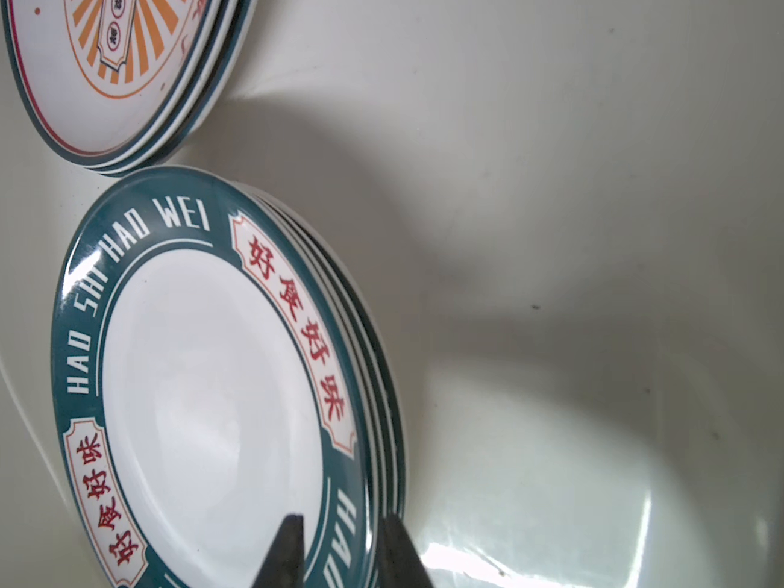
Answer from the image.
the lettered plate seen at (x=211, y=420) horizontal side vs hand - Left.
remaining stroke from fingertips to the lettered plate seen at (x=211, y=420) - 66 millimetres.
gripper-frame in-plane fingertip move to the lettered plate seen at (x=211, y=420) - Left 50 millimetres / down 26 millimetres.
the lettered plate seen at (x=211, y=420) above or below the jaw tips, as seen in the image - Above.
